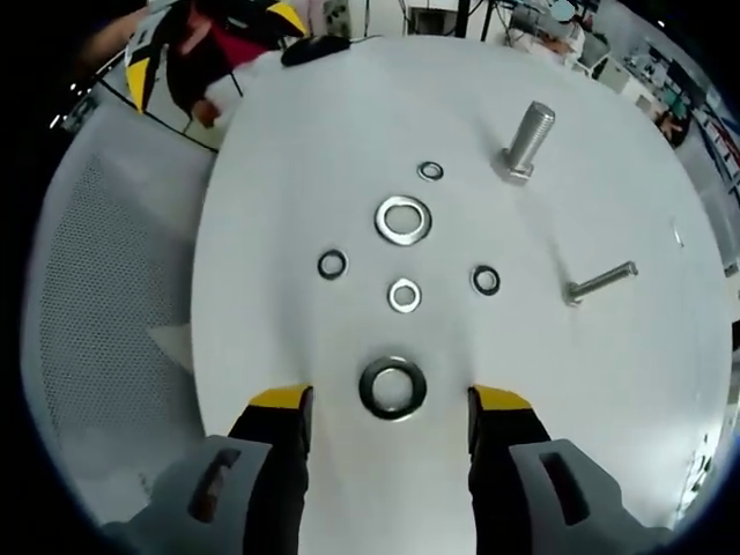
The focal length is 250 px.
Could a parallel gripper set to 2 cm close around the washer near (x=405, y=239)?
no

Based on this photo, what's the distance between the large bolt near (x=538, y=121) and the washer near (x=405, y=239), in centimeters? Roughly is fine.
12 cm

